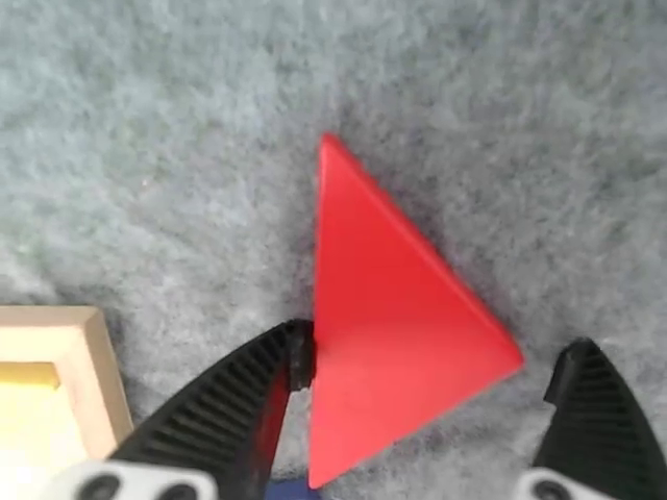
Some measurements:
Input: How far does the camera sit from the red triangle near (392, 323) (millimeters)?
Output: around 106 mm
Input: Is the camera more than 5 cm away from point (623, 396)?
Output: yes
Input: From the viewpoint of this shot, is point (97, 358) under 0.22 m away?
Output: yes
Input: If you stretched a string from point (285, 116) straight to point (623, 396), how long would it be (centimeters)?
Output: around 8.6 cm
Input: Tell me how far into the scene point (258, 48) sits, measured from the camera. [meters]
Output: around 0.090 m
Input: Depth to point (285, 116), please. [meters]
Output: around 0.096 m
